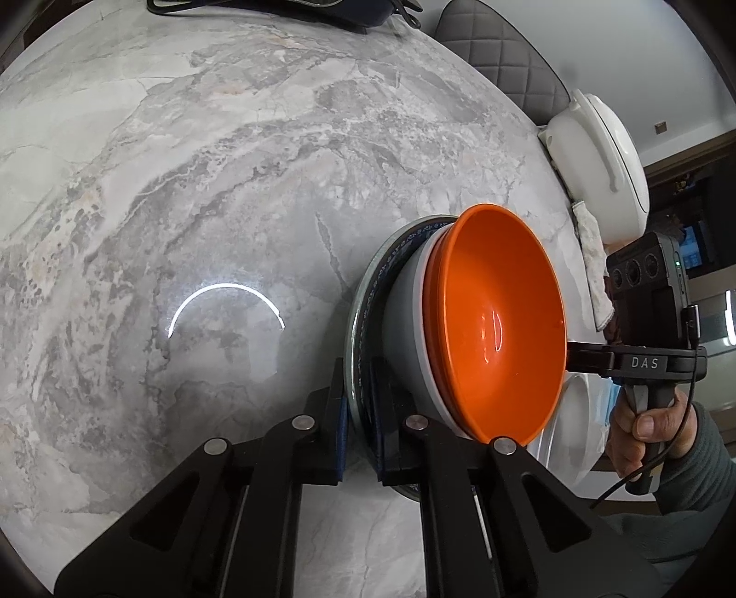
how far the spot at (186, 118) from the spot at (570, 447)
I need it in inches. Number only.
20.1

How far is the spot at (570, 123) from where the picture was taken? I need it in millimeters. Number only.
367

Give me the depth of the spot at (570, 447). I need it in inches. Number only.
10.1

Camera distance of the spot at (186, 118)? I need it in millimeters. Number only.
127

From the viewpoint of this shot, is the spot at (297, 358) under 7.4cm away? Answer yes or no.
No.

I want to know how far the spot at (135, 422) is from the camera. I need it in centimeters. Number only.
9.1

